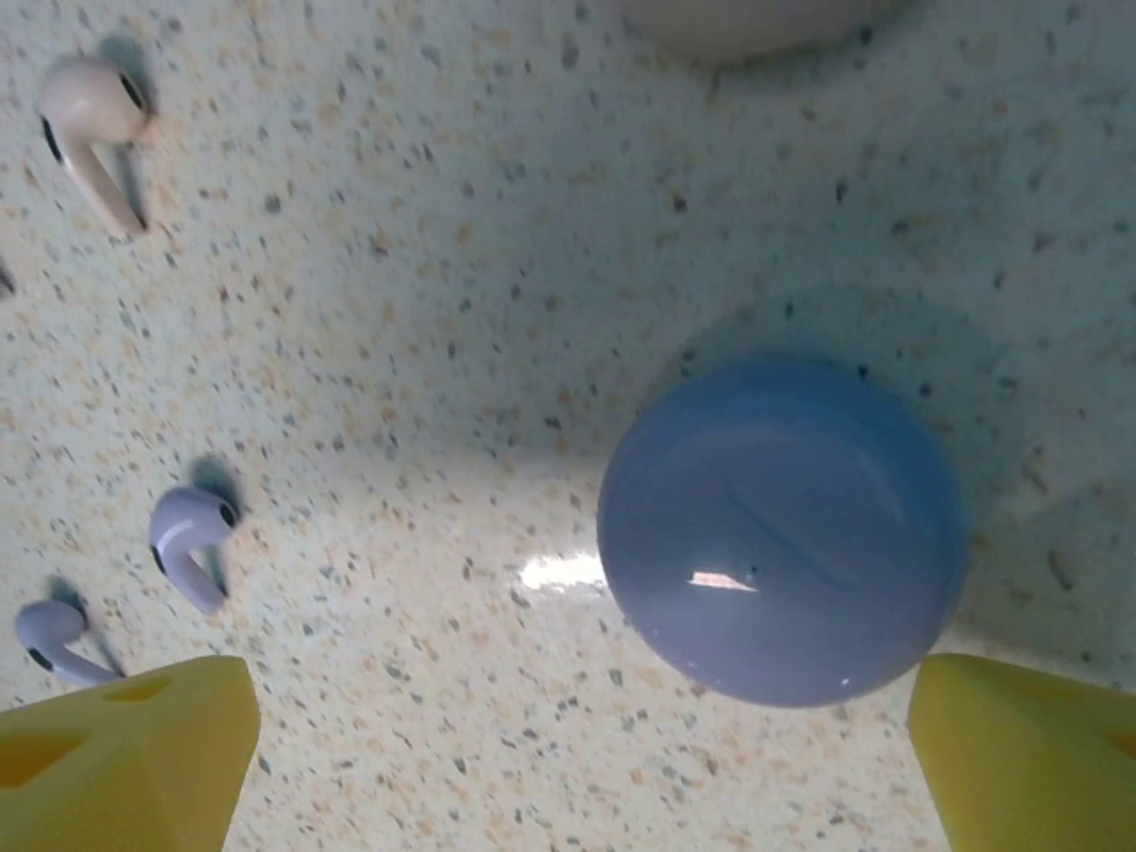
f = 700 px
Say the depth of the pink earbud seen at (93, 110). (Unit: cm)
Depth: 12.7 centimeters.
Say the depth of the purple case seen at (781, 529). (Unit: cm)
Depth: 9.1 centimeters.
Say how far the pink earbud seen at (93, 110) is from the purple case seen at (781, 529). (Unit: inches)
roughly 5.6 inches
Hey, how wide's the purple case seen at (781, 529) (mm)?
It measures about 48 millimeters.
